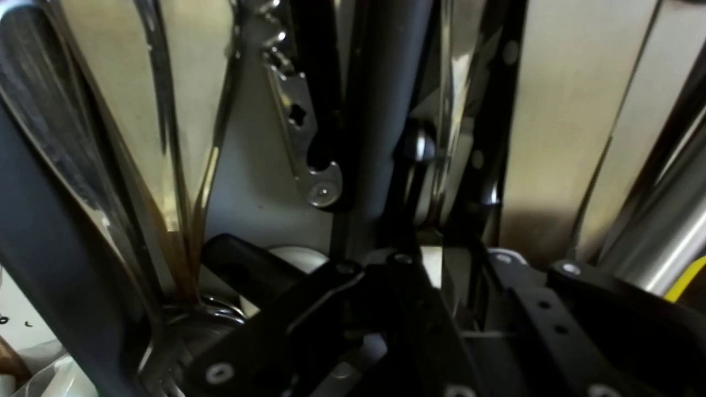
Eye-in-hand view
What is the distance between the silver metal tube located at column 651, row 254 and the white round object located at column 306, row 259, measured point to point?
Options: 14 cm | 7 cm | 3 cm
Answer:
14 cm
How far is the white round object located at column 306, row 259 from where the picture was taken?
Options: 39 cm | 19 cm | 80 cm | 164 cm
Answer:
19 cm
